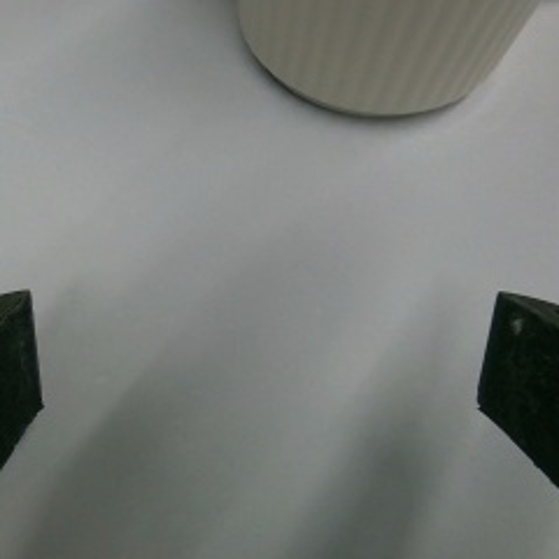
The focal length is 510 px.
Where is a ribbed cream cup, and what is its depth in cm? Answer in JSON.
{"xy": [376, 57], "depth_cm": 12.9}
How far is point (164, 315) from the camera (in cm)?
12.6
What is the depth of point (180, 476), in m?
0.111
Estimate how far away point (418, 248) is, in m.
0.135
